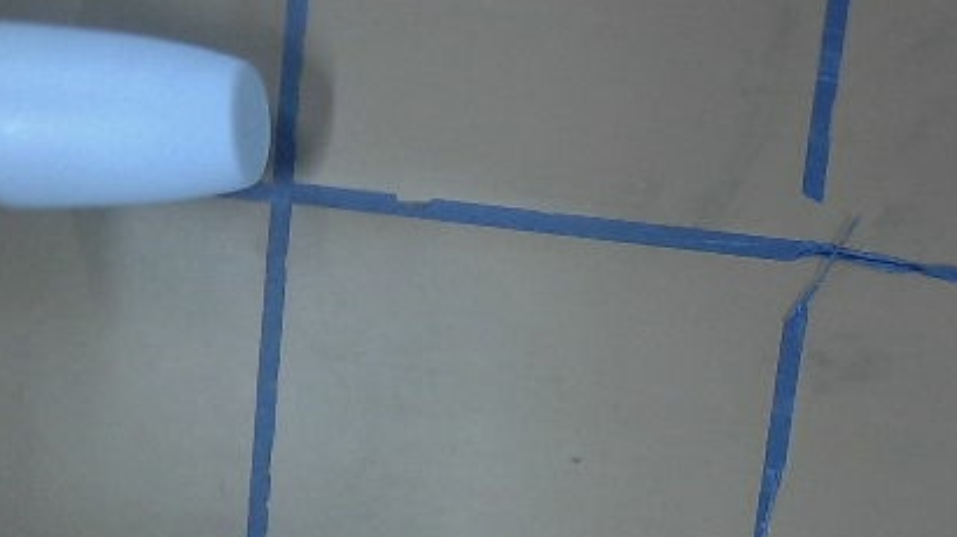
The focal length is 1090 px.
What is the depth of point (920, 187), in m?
0.492
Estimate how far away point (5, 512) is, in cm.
54.7
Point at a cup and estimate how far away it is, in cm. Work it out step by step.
Pixel: (75, 115)
Opposite edges: (114, 33), (114, 204)
Size in pixels = 204 − 33 = 171 px
Physical size ≈ 7.1 cm
Distance = focal length × physical size / size in pixels = 1090 × 7.1 / 171 = 45.3 cm
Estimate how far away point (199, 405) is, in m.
0.531
